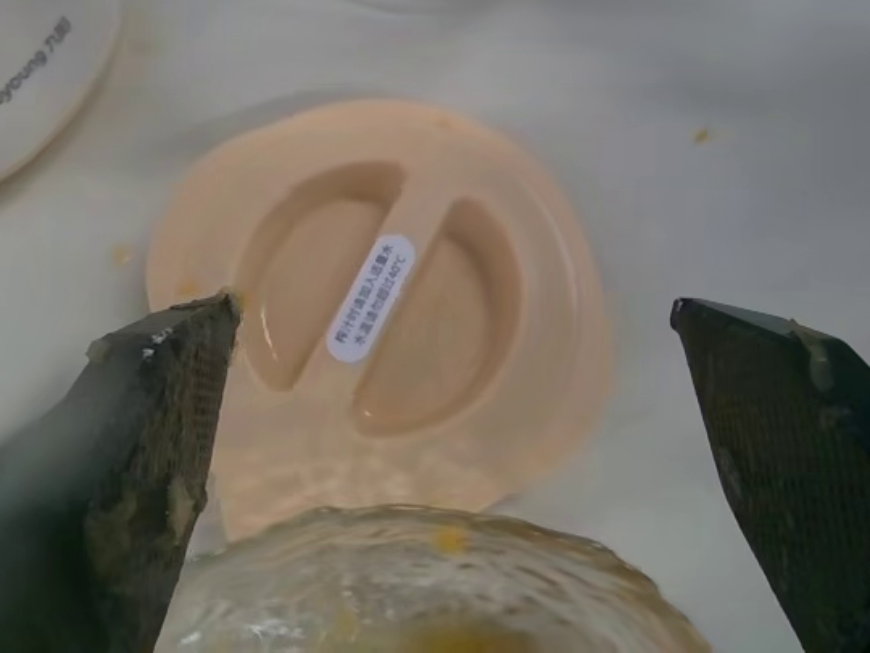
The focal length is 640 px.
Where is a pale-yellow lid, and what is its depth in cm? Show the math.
Pixel: (382, 303)
Edge pixels: (315, 111), (447, 506)
Size in the image = √((447 - 315)² + (506 - 111)²) = 416 px
True size ≈ 12.8 cm
Depth = focal length × true size / size in the image = 640 × 12.8 / 416 = 19.7 cm
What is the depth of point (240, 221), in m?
0.195
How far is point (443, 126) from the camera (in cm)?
20.5
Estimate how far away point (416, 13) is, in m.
0.232
